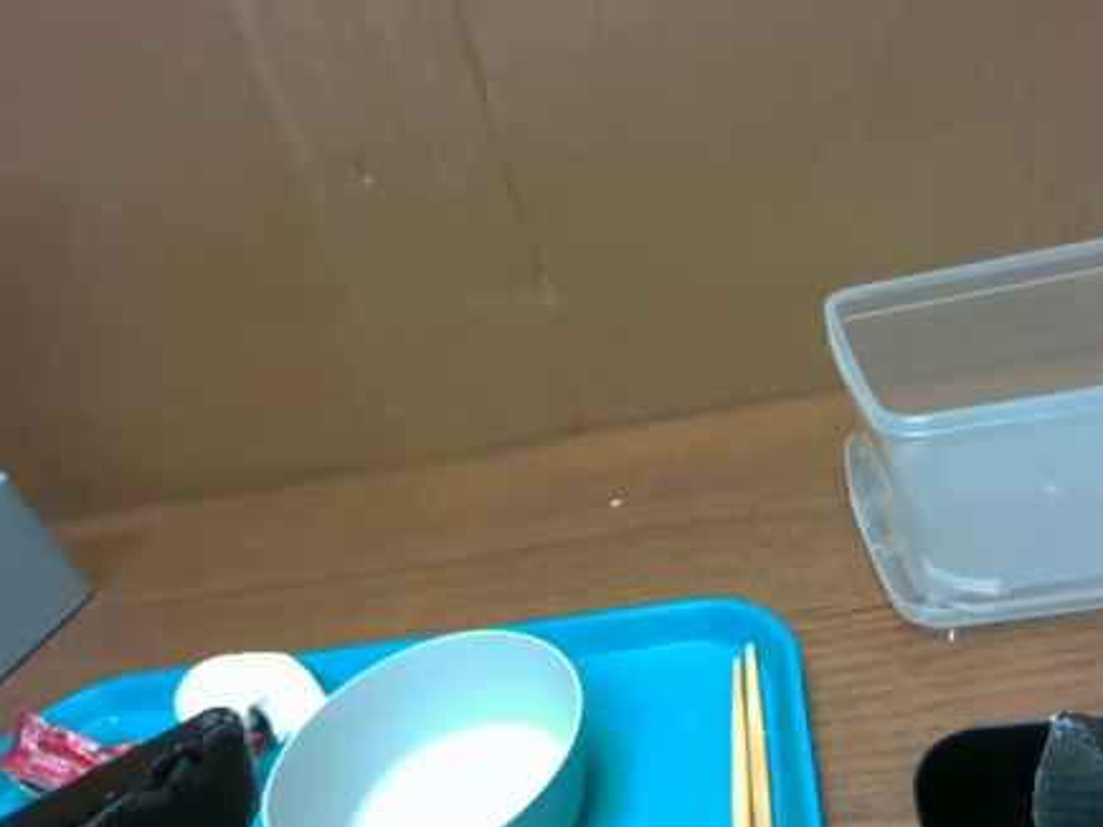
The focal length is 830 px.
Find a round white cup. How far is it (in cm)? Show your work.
Position in the image: (427, 774)
Endpoints: (272, 772), (581, 772)
Span in pixels = 581 - 272 = 309 px
Physical span ≈ 11.7 cm
Depth = focal length * physical span / span in pixels = 830 * 11.7 / 309 = 31.4 cm
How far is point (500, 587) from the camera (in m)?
0.486
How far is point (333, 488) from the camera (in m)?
0.681
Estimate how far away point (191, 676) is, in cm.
40.3
